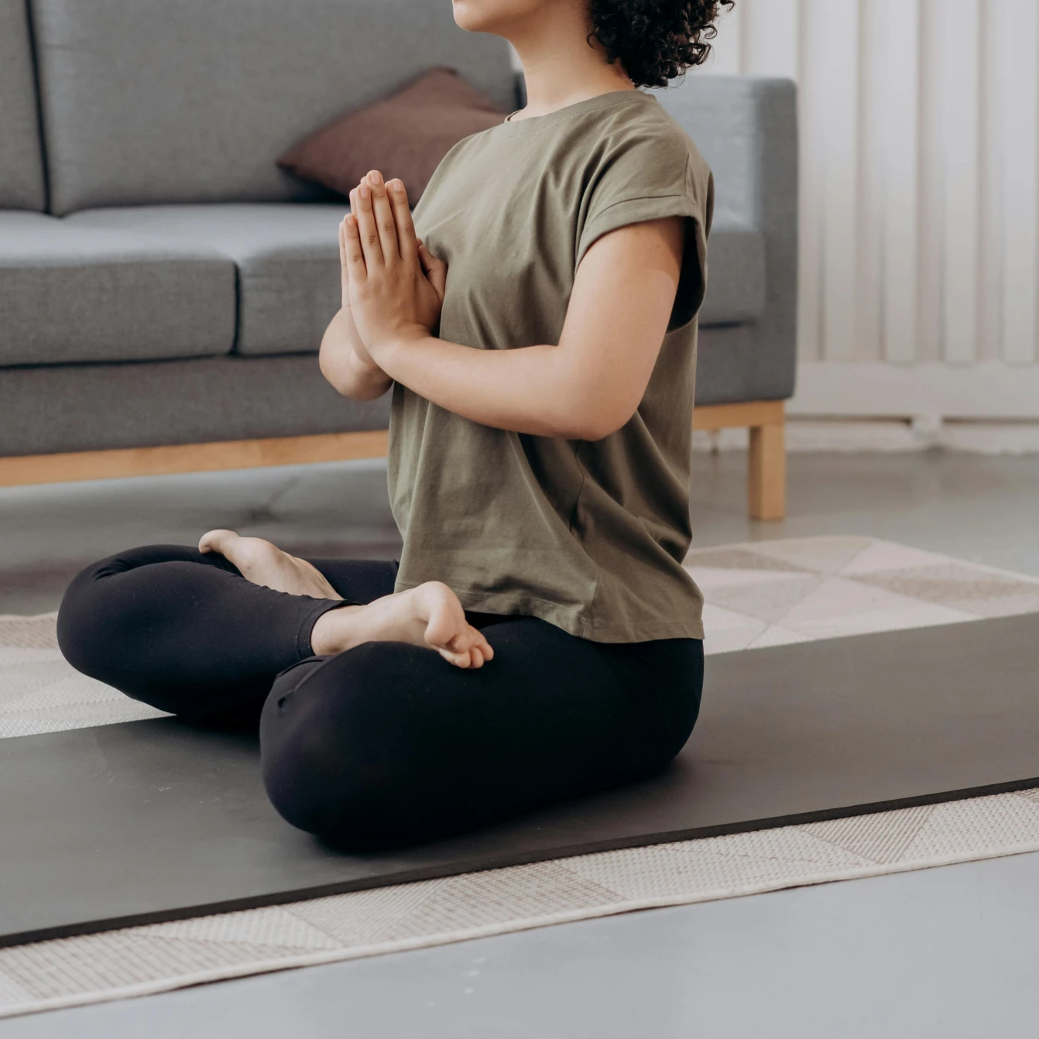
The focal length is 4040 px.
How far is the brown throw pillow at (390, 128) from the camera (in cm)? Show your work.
Endpoints: (336, 192), (459, 74)
Actual size ≈ 20.6 cm
Size in the image = √((459 - 336)² + (192 - 74)²) = 170 px
Distance = focal length × actual size / size in the image = 4040 × 20.6 / 170 = 489.6 cm
